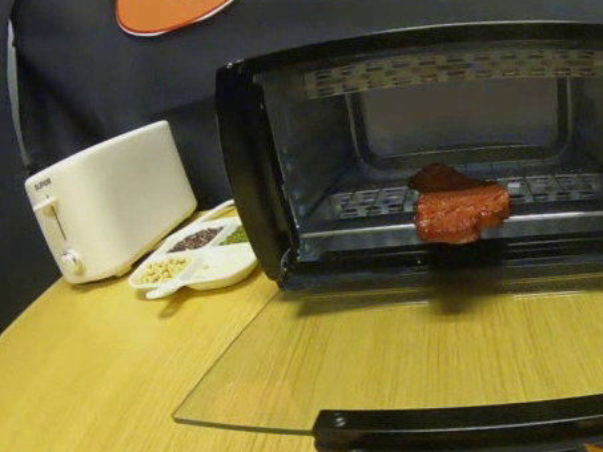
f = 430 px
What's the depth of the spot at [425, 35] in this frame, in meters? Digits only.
0.204
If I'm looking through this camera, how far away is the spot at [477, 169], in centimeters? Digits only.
38.6
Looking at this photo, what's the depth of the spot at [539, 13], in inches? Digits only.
17.5
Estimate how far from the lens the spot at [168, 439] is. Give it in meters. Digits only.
0.206
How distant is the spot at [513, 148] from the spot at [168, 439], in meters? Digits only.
0.413
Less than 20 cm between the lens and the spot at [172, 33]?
no
